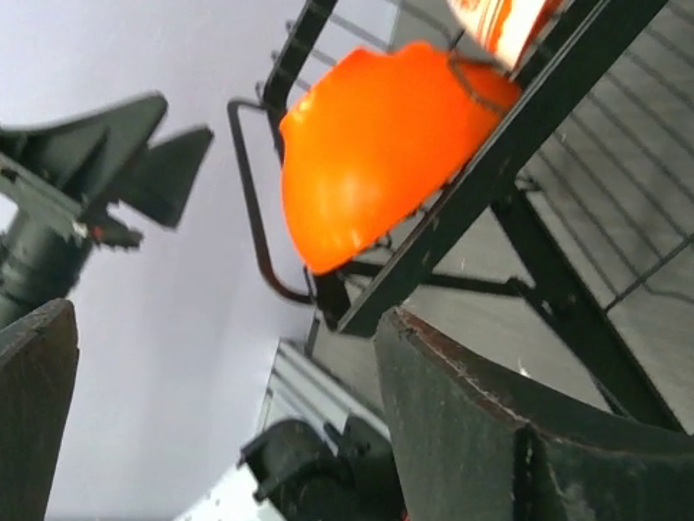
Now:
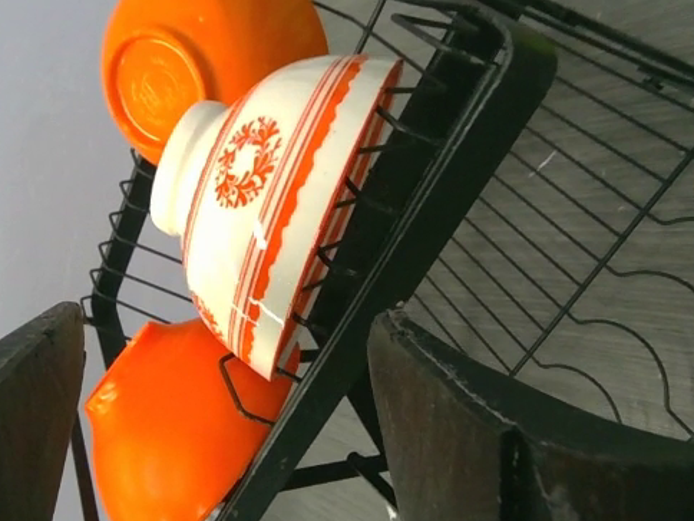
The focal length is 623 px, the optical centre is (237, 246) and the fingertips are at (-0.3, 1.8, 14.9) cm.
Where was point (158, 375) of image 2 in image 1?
[366, 87]
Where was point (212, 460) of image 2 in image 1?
[420, 164]
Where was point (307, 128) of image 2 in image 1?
out of view
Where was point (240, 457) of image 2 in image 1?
[457, 154]
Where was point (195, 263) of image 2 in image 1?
out of view
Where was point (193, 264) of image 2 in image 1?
out of view
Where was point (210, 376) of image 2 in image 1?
[430, 82]
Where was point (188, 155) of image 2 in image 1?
out of view
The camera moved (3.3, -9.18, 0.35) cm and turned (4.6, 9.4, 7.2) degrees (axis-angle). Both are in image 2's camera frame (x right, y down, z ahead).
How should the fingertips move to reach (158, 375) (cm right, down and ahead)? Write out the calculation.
Same point in image 1: (366, 87)
Lens distortion: small
Without the rotation = (366, 87) rotated by (-4.6, -9.4, -7.2) degrees = (244, 134)
Disparity in y = 134 − 375 = -241 px
Pixels from centre = 134 − 246 = -112 px
Depth = (focal length × move down − pixels from centre × move ahead) / disparity = (623 × (-9.18) − (-112) × 0.35) / (-241) = (-5719.14 − (-39.2)) / (-241) = -5679.94 / (-241) = 23.6 cm
Right of the camera = (x − centre x) × depth / focal length = (158 − 237) × 23.6 / 623 = -3.0 cm
Down from the camera = (y − centre y) × depth / focal length = (375 − 246) × 23.6 / 623 = 4.9 cm
From the fingertips = (right, down, depth) − fingertips = (-3.0, 4.9, 23.6) − (-0.3, 1.8, 14.9) = (-2.7, 3.1, 8.7) cm
If I closed now, would that point be between the fingertips? no
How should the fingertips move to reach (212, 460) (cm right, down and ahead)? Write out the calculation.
Same point in image 1: (420, 164)
Lens distortion: small
Without the rotation = (420, 164) rotated by (-4.6, -9.4, -7.2) degrees = (304, 201)
Disparity in y = 201 − 460 = -259 px
Pixels from centre = 201 − 246 = -45 px
Depth = (focal length × move down − pixels from centre × move ahead) / disparity = (623 × (-9.18) − (-45) × 0.35) / (-259) = (-5719.14 − (-15.75)) / (-259) = -5703.39 / (-259) = 22.0 cm
Right of the camera = (x − centre x) × depth / focal length = (212 − 237) × 22.0 / 623 = -0.9 cm
Down from the camera = (y − centre y) × depth / focal length = (460 − 246) × 22.0 / 623 = 7.6 cm
From the fingertips = (right, down, depth) − fingertips = (-0.9, 7.6, 22.0) − (-0.3, 1.8, 14.9) = (-0.6, 5.8, 7.1) cm
If I closed now, would that point be between the fingertips? no
